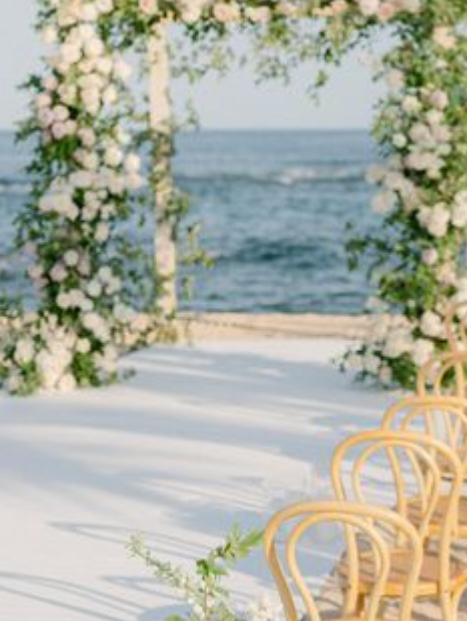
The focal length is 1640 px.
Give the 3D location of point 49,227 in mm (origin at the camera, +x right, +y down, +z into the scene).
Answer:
(-1205, -543, 10743)

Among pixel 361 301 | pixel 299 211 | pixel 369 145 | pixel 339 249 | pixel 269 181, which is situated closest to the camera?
pixel 361 301

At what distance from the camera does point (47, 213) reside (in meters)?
10.0

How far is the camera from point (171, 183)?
35.7 feet

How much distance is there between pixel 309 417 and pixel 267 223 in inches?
1005

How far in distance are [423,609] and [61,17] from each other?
5.37 meters

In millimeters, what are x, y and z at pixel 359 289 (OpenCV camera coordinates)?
(1815, -302, 23547)

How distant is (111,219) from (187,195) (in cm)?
77

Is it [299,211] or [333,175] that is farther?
[333,175]

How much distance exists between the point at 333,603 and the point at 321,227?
28.2 metres

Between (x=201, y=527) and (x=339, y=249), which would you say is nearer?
(x=201, y=527)

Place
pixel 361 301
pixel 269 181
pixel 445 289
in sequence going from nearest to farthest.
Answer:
pixel 445 289 → pixel 361 301 → pixel 269 181

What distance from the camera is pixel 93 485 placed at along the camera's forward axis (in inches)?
293

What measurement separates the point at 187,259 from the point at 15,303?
4.53 ft

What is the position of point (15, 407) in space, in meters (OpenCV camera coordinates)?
(-1.27, 0.56, 9.50)

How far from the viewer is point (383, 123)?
967cm

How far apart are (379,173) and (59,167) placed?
2019 millimetres

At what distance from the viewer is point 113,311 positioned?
10.1 meters

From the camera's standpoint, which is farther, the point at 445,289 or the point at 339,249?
the point at 339,249

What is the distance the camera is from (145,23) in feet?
33.4

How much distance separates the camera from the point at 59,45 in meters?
9.93

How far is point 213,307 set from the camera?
22272mm

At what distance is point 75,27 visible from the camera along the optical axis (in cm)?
995
